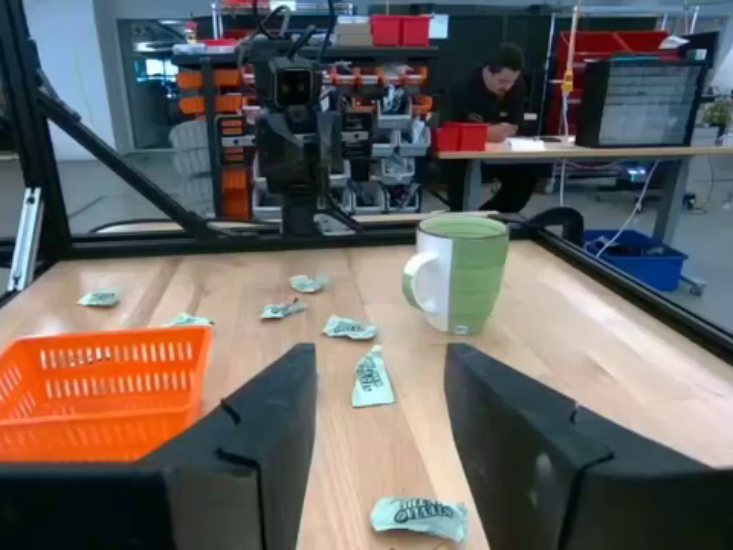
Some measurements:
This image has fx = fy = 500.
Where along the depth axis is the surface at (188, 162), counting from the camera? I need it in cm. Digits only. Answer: 253.2
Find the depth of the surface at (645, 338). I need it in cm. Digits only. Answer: 49.9
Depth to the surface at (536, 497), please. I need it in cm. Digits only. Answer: 6.9
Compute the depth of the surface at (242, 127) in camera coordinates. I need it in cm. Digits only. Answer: 237.5
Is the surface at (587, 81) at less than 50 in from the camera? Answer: Nope
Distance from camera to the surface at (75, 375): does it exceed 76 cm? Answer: Nope
